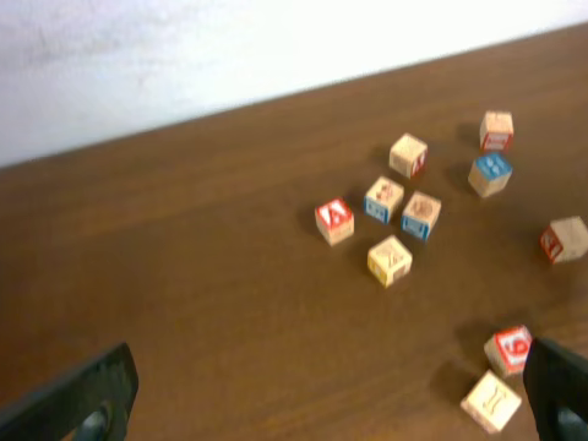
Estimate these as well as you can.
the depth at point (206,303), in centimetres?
Around 40.3 centimetres.
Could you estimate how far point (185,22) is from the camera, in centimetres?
46.6 centimetres or so.
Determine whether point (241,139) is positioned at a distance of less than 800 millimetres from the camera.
Yes
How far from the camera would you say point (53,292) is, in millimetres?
Estimated at 437 millimetres.
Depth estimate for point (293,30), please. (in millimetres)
I'd say 498 millimetres.
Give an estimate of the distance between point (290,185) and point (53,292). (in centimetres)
It's about 27.5 centimetres.
